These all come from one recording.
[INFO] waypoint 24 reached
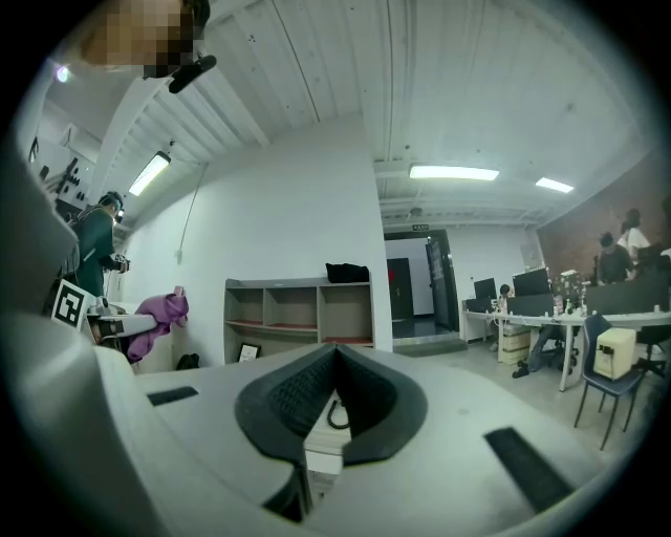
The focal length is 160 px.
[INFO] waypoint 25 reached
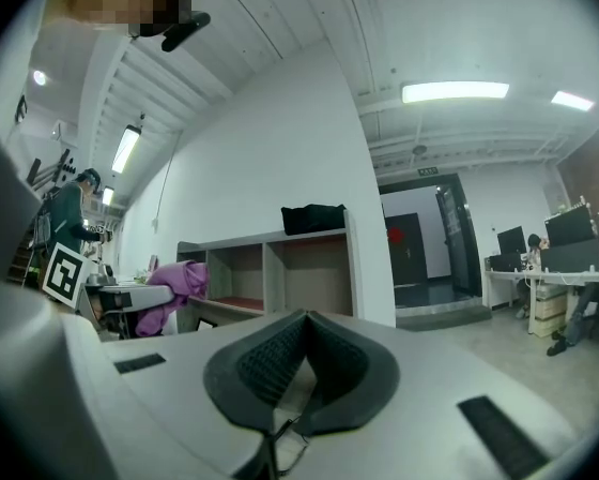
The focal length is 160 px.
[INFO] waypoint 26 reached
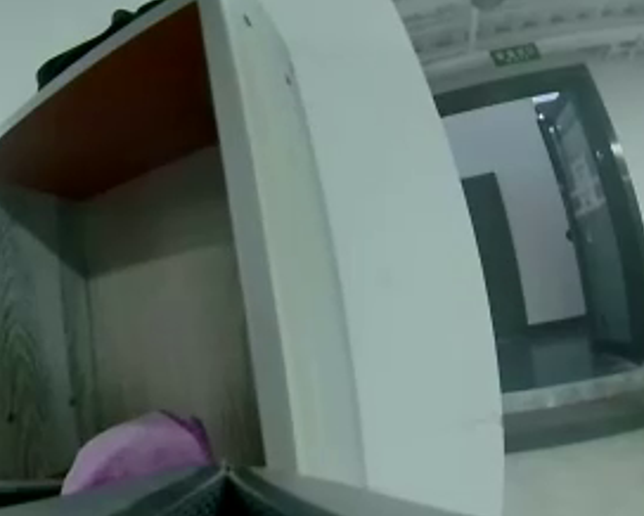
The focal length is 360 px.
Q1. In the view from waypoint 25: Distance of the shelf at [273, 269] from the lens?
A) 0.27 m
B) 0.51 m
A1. B) 0.51 m

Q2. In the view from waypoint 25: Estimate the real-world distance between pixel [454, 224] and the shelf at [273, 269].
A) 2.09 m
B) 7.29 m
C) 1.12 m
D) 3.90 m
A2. D) 3.90 m

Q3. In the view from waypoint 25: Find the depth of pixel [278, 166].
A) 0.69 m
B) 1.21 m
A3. A) 0.69 m

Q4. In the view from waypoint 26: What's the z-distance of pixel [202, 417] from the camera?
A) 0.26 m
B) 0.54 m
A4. A) 0.26 m

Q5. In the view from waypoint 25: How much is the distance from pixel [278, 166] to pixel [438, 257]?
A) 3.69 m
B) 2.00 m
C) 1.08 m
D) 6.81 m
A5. A) 3.69 m

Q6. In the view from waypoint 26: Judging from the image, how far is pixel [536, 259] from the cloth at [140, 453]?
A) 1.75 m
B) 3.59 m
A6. B) 3.59 m

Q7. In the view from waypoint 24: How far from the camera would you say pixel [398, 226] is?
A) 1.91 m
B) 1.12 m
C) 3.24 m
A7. C) 3.24 m

